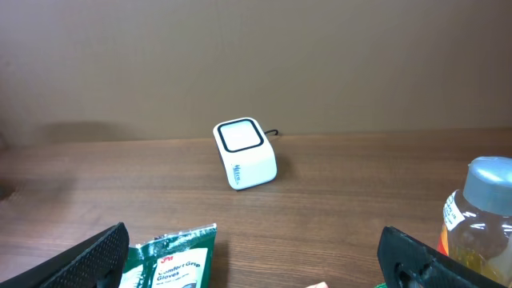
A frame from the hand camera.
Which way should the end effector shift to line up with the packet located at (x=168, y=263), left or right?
I'm going with left.
